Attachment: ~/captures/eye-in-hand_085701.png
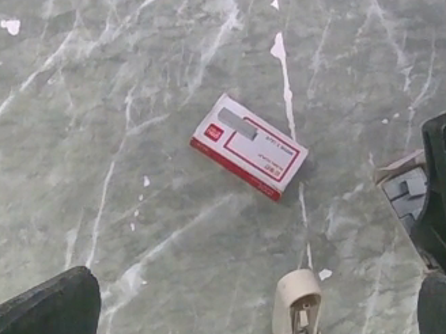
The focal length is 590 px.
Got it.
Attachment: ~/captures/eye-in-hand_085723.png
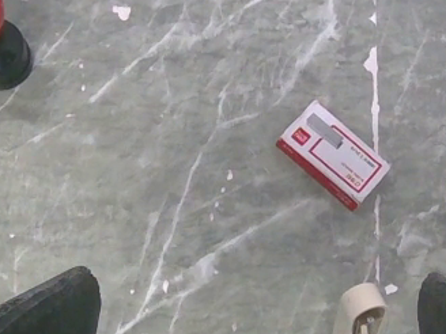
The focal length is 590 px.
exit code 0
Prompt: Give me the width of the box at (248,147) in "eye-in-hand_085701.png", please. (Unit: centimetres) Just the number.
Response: 4.0

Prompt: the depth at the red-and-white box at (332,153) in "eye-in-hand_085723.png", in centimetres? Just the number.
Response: 38.5

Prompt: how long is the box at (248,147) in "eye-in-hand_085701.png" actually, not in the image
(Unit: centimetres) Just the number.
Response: 7.0

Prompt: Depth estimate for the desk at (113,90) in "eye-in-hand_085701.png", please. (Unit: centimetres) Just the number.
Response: 38.5

